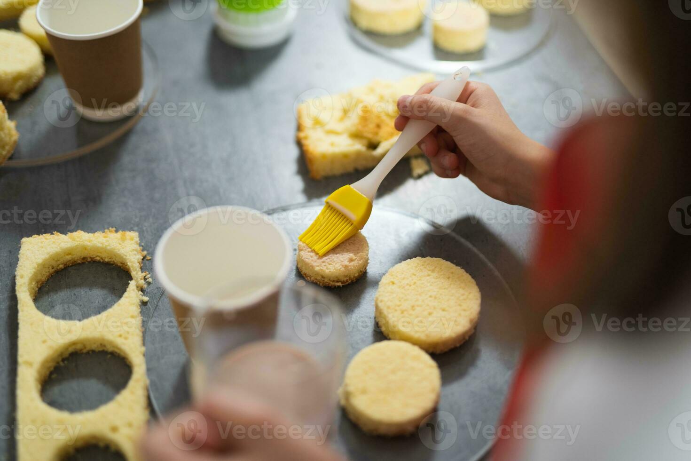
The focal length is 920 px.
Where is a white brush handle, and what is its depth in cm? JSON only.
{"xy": [410, 135], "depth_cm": 64.5}
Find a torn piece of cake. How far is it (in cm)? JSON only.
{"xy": [352, 126], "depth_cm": 71.1}
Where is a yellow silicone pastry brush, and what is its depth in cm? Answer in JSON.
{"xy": [365, 190], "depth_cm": 63.2}
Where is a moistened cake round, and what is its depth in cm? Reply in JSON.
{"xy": [427, 303], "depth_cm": 58.8}
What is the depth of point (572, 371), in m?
0.565
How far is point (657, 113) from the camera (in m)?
0.474
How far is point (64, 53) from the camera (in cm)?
68.3
